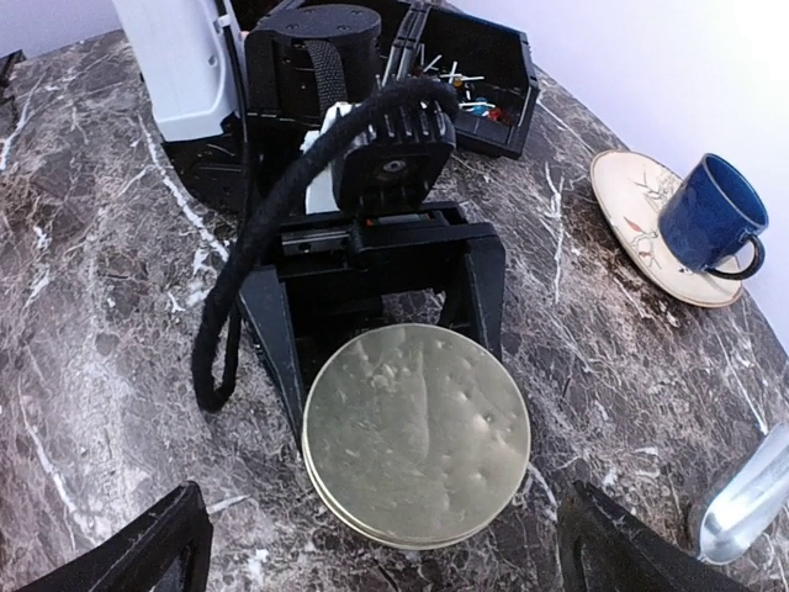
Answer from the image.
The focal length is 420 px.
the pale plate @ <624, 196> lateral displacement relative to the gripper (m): right 0.242
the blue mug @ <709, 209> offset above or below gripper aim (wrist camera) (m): up 0.033
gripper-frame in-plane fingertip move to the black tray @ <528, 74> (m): right 0.128, up 0.125
